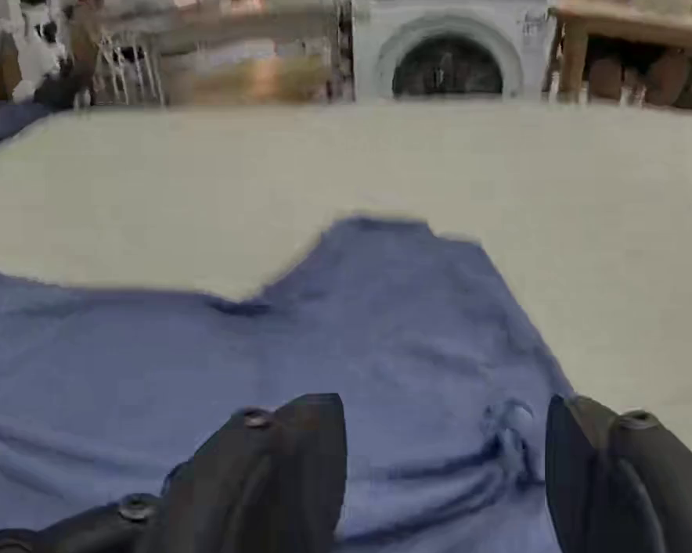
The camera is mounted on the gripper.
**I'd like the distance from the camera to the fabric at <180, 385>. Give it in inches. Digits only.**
12.3

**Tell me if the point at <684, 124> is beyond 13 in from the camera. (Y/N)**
Y

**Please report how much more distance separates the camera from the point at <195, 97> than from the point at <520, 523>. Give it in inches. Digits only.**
52.9

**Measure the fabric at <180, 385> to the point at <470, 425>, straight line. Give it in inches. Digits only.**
8.0

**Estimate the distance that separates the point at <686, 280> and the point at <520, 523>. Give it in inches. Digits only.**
11.8

